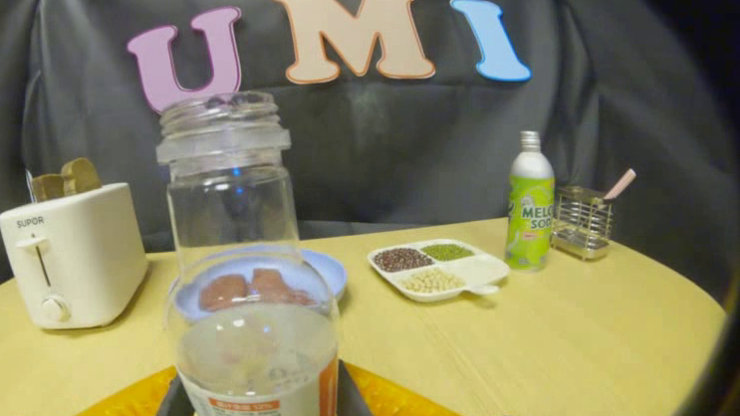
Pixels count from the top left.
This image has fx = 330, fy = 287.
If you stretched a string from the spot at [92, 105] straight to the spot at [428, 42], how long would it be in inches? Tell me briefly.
Approximately 33.5 inches.
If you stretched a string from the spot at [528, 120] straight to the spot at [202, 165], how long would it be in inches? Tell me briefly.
Approximately 32.7 inches.
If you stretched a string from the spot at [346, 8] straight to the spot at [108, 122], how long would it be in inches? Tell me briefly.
Approximately 25.9 inches.
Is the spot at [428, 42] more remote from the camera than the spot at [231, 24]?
yes
